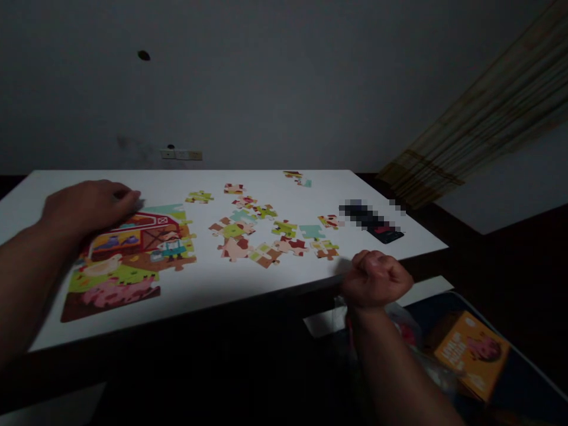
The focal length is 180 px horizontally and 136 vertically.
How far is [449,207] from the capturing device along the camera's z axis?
5.672 feet

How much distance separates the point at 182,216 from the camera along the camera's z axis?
36.8 cm

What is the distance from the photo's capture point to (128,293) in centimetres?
24.5

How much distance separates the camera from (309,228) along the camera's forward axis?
1.375ft

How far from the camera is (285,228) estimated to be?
15.91 inches

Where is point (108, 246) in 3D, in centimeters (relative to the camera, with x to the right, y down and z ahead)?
(-29.1, 7.3, 28.8)

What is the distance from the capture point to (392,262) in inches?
10.12

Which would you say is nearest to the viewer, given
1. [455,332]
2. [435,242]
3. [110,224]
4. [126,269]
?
[126,269]

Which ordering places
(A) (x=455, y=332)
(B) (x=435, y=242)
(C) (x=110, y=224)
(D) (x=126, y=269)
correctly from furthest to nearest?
(A) (x=455, y=332), (B) (x=435, y=242), (C) (x=110, y=224), (D) (x=126, y=269)

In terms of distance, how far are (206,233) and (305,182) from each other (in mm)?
360

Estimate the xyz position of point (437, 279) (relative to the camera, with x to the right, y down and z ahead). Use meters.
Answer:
(0.588, 0.339, 0.741)

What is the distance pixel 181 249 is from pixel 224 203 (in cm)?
16.4

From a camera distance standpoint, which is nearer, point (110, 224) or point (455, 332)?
point (110, 224)

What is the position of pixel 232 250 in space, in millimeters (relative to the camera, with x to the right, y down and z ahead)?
(-96, 90, 333)

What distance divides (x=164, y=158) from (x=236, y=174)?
0.966m

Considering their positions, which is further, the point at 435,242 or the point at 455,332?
the point at 455,332

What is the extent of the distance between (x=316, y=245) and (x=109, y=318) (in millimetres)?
339

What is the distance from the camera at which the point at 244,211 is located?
16.48 inches

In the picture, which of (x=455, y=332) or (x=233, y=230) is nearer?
(x=233, y=230)

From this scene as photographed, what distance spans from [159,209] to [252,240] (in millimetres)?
214

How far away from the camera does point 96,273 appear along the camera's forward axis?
0.255 meters

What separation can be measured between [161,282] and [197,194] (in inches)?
9.99

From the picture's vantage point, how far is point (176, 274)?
0.919ft
